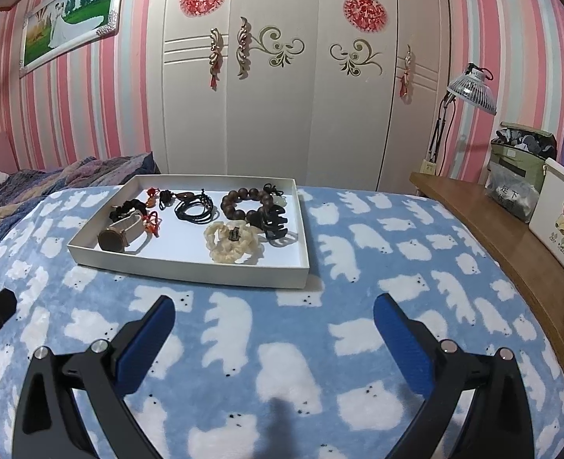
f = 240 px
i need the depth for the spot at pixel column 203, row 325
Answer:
~22.0 cm
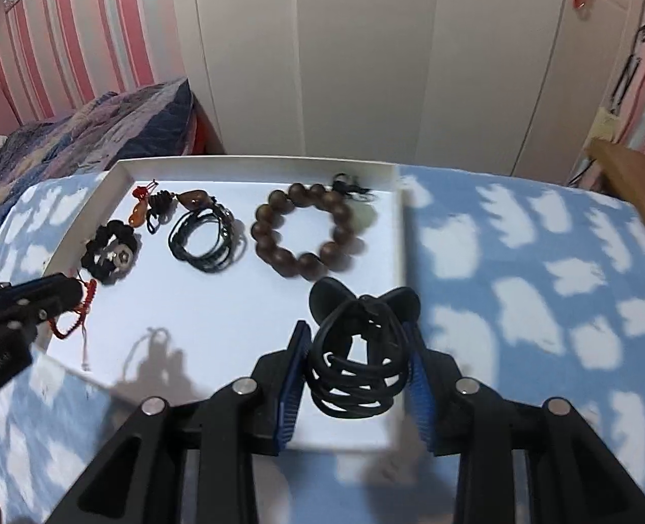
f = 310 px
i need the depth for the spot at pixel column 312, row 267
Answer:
~23.7 cm
